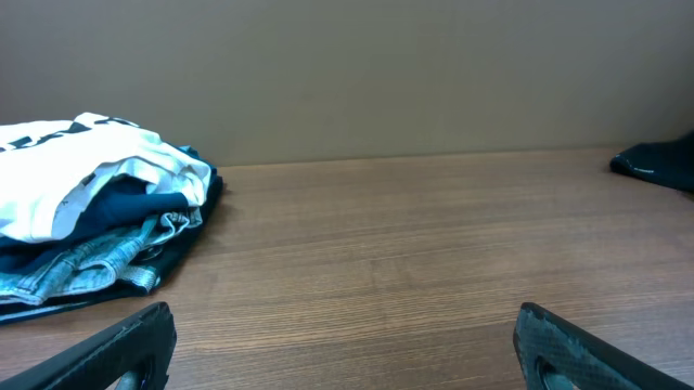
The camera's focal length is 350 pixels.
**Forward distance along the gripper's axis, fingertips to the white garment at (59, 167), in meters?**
approximately 0.220m

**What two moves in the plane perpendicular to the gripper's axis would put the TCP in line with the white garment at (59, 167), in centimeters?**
25.9cm left and 4.2cm down

